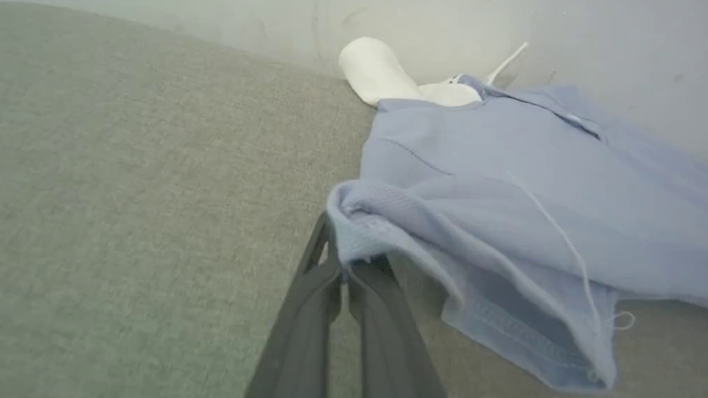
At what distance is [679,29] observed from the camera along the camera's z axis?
297 mm

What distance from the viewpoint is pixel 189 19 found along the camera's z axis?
1.294 ft

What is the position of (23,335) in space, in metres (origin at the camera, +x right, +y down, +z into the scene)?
(-0.114, 0.047, 0.118)

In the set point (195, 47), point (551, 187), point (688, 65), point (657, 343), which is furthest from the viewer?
point (688, 65)

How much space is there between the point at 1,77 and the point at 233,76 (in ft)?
0.464

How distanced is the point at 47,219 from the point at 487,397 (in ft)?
0.641

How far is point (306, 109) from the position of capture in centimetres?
24.0

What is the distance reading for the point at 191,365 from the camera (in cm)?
12.4

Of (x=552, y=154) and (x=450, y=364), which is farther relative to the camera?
(x=552, y=154)

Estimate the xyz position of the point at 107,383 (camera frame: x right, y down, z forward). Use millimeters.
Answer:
(-81, 61, 115)

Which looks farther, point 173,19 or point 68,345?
point 173,19

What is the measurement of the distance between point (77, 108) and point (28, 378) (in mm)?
152

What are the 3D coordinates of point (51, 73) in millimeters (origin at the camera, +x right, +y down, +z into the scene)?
(-199, -82, 214)

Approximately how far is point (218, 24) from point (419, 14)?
0.235 m

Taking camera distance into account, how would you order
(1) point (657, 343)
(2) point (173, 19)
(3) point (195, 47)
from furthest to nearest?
(2) point (173, 19) > (3) point (195, 47) > (1) point (657, 343)

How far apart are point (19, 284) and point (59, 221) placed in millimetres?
29

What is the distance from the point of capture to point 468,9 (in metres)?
0.325

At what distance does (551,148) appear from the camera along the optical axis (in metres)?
0.245

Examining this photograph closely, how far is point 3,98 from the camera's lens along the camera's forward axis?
0.189m

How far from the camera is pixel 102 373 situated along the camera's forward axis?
0.382 ft

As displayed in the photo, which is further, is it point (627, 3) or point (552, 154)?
point (627, 3)

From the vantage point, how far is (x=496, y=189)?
0.186 metres

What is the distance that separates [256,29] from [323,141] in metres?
0.252
